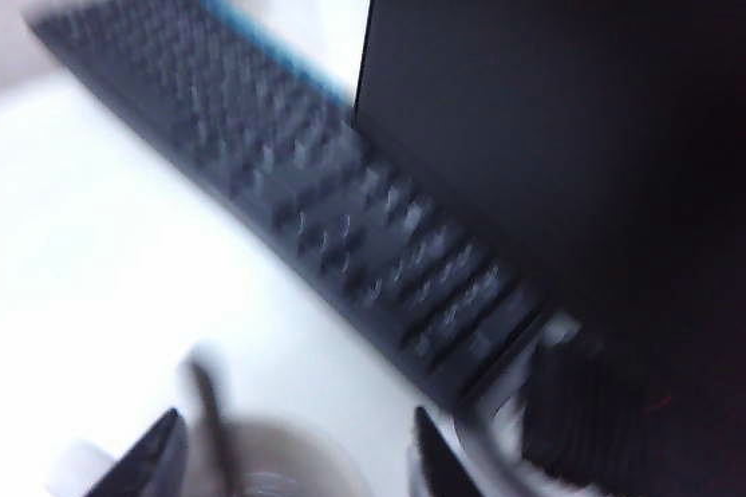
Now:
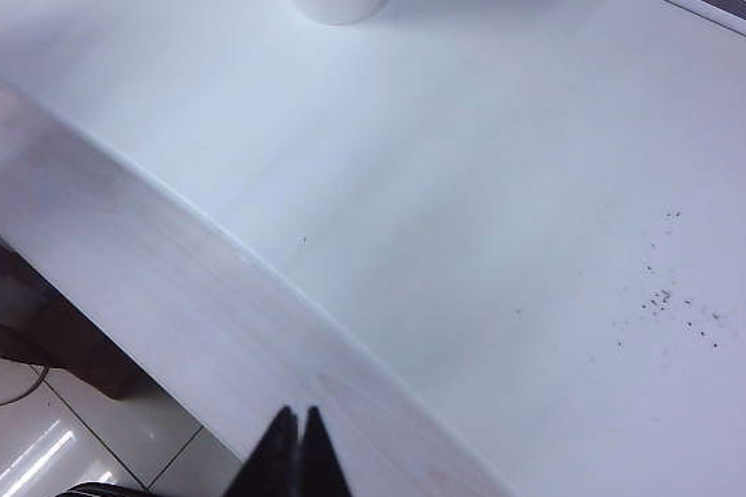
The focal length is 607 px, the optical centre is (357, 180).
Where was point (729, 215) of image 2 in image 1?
out of view
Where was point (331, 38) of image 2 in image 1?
out of view
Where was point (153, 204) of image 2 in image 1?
out of view
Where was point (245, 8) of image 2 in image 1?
out of view
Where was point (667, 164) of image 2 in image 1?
out of view
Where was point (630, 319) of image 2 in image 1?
out of view
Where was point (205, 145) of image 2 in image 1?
out of view
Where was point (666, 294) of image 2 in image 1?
out of view
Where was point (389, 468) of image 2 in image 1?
out of view
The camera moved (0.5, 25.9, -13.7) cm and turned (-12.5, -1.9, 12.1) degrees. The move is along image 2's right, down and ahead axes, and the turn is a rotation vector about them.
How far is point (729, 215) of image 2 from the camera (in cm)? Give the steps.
Match in image 1: out of view, so can't triangulate
Estimated depth: about 31.7 cm
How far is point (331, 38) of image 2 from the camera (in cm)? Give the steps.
Match in image 1: out of view, so can't triangulate
Estimated depth: about 39.5 cm
